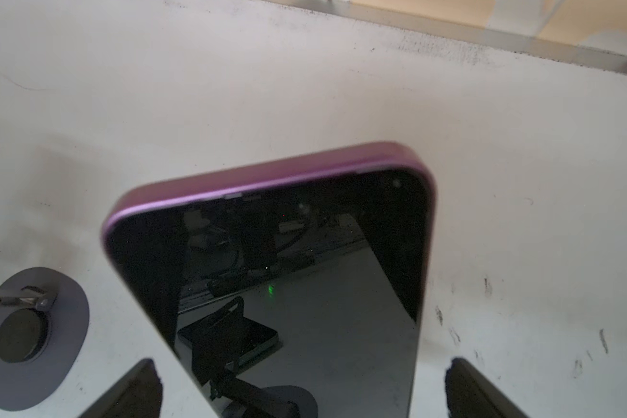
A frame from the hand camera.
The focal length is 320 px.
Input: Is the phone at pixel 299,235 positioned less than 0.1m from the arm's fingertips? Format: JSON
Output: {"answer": true}
